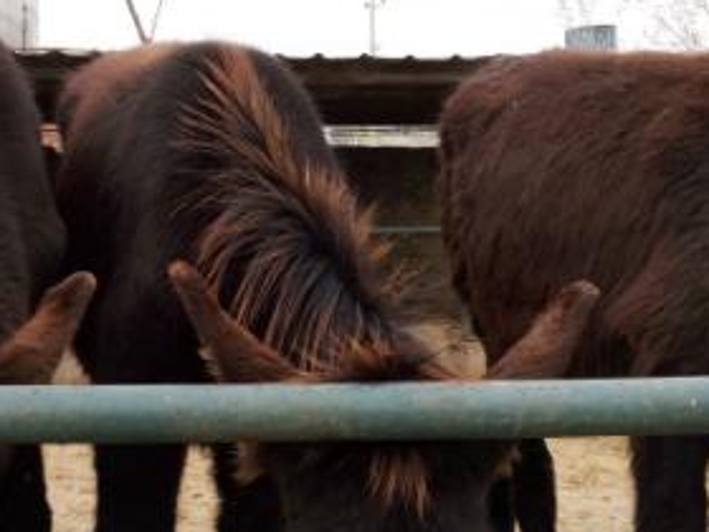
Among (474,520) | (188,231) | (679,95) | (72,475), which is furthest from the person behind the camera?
(72,475)

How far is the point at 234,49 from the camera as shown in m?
4.72

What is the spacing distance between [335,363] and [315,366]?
0.42 ft

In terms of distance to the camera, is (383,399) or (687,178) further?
(687,178)

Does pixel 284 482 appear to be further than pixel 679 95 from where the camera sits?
No

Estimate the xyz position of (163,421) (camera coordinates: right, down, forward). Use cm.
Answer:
(-33, 27, 251)

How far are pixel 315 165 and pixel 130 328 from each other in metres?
0.72

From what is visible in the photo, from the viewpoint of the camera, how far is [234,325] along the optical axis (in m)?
3.20

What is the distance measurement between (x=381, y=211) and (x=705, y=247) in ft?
27.3

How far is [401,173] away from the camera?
1302cm

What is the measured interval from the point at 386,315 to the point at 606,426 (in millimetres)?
1045

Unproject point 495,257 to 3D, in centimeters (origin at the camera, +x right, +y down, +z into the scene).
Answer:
(55, -3, 574)

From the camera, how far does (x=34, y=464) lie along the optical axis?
458cm

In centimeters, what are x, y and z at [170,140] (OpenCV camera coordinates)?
(-55, -37, 434)

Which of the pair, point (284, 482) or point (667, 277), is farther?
point (667, 277)

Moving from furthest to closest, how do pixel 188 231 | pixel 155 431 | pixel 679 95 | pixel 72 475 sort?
pixel 72 475, pixel 679 95, pixel 188 231, pixel 155 431

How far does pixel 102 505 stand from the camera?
14.1ft

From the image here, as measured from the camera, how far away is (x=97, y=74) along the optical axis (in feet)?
18.5

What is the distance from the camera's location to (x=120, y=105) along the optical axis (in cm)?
484

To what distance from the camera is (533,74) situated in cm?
615

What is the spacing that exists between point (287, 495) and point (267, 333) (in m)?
0.42

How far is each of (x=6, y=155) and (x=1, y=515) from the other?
1.17 m

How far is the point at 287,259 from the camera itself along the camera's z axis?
11.8 feet
